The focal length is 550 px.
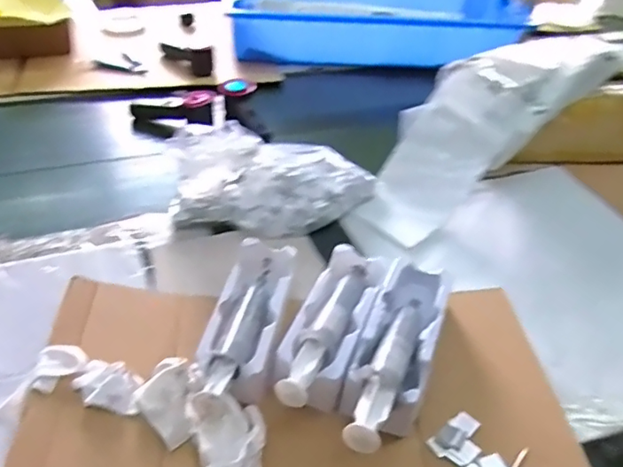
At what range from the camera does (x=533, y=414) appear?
1.756ft

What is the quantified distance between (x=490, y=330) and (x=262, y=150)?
390 mm

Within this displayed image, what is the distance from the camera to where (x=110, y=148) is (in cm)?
90.6

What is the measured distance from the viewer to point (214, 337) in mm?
527

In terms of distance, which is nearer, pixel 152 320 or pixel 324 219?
pixel 152 320

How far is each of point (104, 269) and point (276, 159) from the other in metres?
0.290

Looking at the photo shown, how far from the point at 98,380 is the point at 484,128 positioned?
59.9 centimetres

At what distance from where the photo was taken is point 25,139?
3.011 ft

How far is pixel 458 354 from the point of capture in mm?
598

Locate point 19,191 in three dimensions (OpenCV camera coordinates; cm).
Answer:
(-45.3, -6.5, 82.3)

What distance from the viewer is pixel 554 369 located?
0.662 m

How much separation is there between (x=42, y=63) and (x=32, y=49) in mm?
68

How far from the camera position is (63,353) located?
515 millimetres

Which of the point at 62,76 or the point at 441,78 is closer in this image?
the point at 441,78

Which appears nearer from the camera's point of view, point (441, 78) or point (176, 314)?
point (176, 314)

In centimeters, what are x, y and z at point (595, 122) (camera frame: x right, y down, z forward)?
(45.3, -17.8, 91.2)

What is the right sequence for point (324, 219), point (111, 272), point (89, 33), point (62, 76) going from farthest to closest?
point (89, 33) → point (62, 76) → point (324, 219) → point (111, 272)

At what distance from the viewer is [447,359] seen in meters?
0.597

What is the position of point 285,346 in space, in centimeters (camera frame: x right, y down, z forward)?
(-2.5, 11.0, 53.4)

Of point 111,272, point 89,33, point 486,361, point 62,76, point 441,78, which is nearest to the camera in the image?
point 486,361

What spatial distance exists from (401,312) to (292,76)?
68.5 cm

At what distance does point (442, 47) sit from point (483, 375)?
80.1cm

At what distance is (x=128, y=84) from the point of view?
1069 mm
